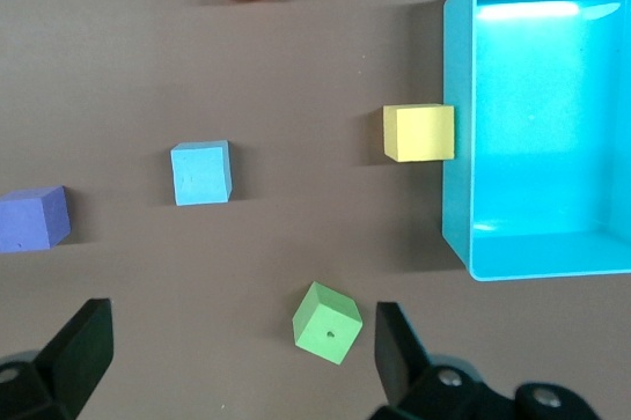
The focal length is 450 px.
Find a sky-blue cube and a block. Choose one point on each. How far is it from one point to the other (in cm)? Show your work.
Sky-blue cube: at (200, 164), depth ≈ 49.5 cm
Block: at (327, 321), depth ≈ 52.3 cm
Offset across the image ≈ 23.3 cm
Depth offset = 52.3 − 49.5 = 2.8 cm
Distance = √(offset across the image² + depth offset²) = √(23.3² + 2.8²) = 23.5 cm
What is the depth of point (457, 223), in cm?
51.2
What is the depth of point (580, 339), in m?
0.60
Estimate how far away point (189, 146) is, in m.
0.52
